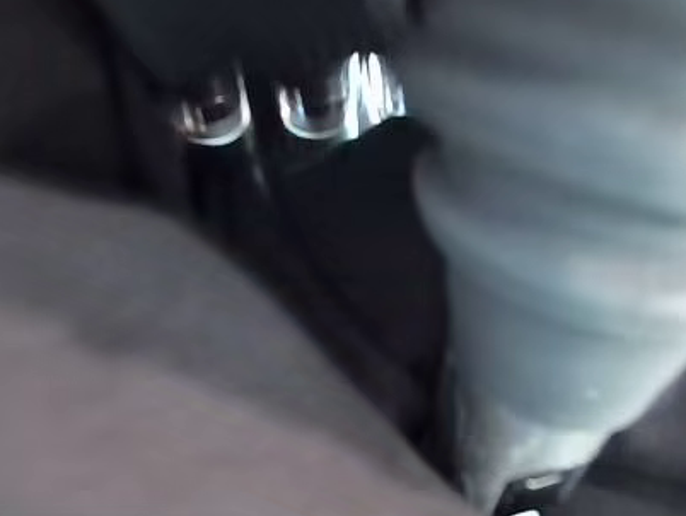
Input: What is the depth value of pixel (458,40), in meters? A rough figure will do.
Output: Depth: 0.06 meters.
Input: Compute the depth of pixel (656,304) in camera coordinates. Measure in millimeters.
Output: It's about 68 millimeters away.
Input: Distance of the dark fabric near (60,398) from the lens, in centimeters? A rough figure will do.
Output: Somewhere near 8 centimeters.
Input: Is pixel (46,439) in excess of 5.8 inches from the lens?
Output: No.
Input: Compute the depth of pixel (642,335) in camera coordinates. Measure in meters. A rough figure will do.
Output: That's 0.07 meters.
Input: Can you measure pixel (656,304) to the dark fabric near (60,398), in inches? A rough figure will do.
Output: About 3 inches apart.
